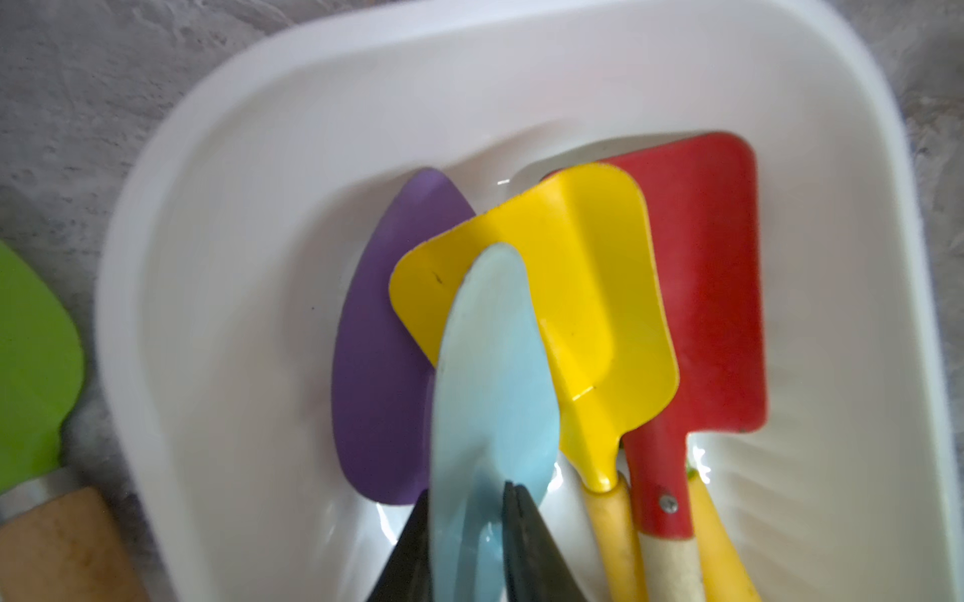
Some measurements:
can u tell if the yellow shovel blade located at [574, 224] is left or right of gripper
Right
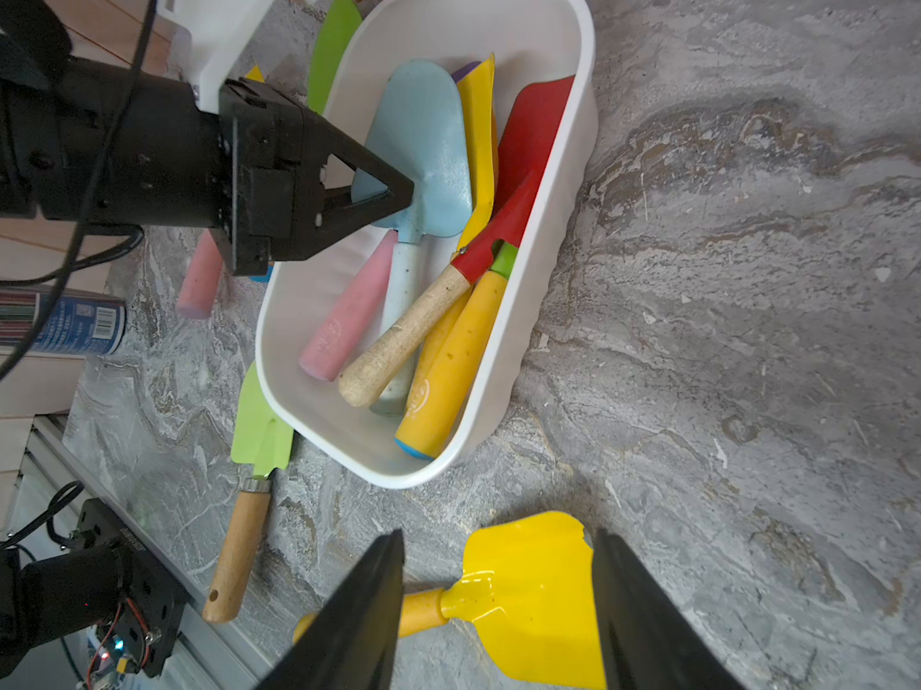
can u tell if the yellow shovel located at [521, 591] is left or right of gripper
Right
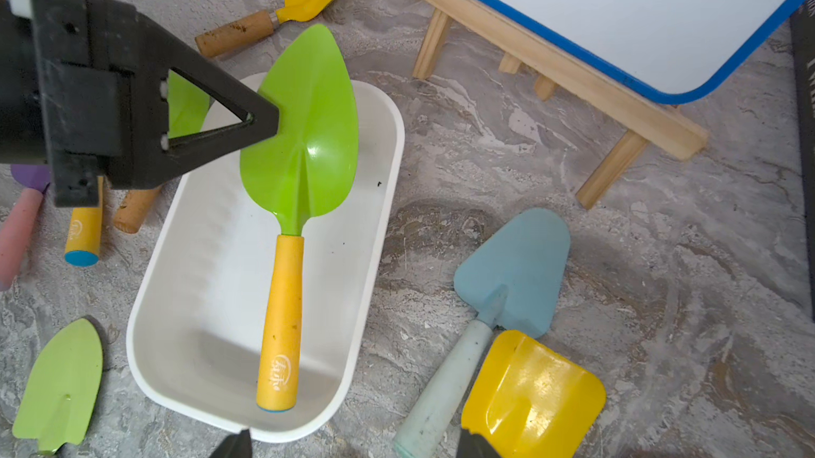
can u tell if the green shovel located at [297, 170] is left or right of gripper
Left
